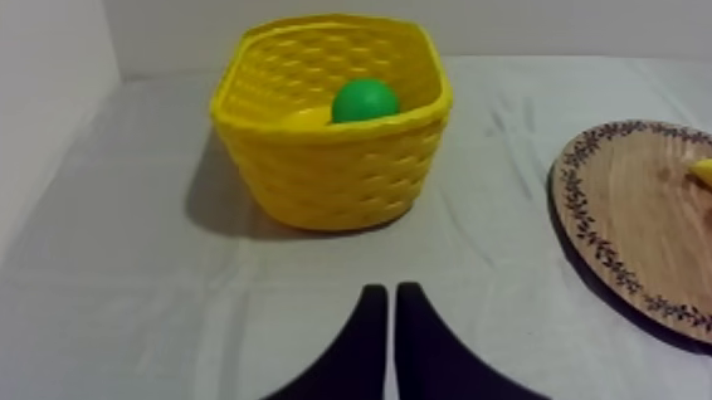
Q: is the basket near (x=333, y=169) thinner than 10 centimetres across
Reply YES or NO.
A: NO
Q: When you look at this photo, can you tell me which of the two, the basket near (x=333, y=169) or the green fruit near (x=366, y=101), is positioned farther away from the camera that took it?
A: the green fruit
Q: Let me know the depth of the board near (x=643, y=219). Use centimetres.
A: 40.4 centimetres
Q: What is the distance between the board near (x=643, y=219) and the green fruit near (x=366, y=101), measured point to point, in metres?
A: 0.290 metres
